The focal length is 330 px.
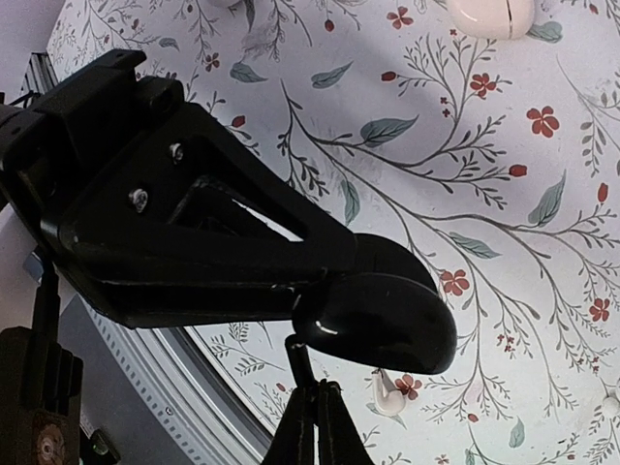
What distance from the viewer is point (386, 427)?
0.634ft

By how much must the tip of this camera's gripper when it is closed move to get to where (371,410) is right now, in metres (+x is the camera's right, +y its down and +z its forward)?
(0.039, 0.068, 0.103)

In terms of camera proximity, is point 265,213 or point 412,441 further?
point 412,441

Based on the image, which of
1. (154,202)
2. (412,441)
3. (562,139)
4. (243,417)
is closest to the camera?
(154,202)

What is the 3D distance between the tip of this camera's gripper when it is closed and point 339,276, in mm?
43

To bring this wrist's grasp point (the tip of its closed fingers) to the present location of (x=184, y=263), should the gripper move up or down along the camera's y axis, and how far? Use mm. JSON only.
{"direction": "up", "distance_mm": 44}

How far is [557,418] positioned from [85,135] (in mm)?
265

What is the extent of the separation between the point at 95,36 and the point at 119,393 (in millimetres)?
448

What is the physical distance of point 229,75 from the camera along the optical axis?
20.4 centimetres

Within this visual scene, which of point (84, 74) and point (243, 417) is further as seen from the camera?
point (243, 417)

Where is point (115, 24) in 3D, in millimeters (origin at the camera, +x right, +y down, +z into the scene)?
(-204, -215, 257)

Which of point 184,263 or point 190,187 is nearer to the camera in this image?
point 184,263

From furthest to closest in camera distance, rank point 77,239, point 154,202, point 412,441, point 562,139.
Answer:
point 412,441, point 562,139, point 154,202, point 77,239

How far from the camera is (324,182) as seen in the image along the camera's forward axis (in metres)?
0.187

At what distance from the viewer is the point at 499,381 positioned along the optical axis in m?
0.157

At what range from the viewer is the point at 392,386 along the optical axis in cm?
18.7

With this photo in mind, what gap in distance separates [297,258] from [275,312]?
0.028 m

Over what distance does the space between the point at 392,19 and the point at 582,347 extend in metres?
0.210

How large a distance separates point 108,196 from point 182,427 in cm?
32.6

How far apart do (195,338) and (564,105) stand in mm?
305

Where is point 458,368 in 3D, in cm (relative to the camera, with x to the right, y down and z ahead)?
(8.5, 8.0, 16.7)

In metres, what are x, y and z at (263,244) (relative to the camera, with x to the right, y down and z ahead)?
(-0.013, 0.004, 0.087)

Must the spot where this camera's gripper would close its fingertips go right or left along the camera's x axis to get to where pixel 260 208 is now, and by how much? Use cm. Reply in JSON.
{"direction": "left", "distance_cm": 1.8}

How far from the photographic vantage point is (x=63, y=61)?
319 millimetres

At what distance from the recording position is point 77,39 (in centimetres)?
29.8

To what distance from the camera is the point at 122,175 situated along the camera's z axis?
80 mm

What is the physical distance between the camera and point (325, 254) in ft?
0.300
